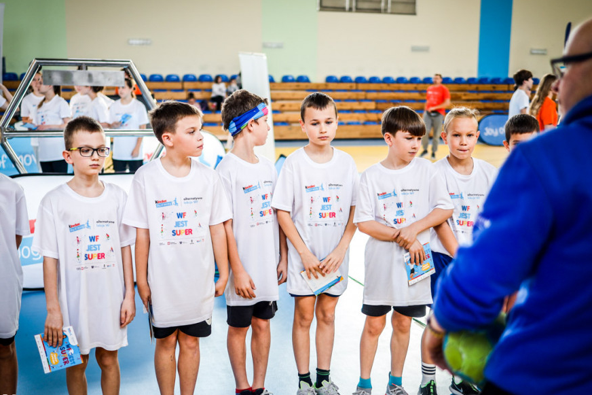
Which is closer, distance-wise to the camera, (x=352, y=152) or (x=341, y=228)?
(x=341, y=228)

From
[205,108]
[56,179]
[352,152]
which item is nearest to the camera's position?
[56,179]

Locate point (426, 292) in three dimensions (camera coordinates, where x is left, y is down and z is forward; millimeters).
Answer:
(-710, 519, 2829)

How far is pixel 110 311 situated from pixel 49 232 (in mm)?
458

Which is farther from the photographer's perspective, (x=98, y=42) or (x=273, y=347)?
(x=98, y=42)

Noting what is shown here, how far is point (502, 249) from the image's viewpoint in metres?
0.97

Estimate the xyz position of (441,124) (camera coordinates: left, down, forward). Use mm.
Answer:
(-3755, -1870, 13467)

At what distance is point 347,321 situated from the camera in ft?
13.2

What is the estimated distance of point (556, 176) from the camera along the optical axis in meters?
0.93

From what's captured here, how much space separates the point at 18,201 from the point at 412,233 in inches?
80.0

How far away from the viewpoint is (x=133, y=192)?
2.54 metres

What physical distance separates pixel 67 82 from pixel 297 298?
311cm

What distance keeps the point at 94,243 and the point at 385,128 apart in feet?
5.42

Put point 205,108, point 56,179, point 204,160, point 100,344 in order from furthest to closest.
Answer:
point 205,108
point 204,160
point 56,179
point 100,344

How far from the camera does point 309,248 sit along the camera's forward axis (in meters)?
2.89

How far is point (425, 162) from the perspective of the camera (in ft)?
9.71

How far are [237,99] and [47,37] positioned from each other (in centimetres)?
1593

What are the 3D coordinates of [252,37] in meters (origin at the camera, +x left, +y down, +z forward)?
(1.50, -5.54, 18.26)

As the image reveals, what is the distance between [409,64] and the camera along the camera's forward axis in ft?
64.9

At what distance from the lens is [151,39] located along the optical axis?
17.3 meters

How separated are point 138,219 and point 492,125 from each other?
1398 cm

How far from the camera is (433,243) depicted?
3067 mm

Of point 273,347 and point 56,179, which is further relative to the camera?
point 56,179
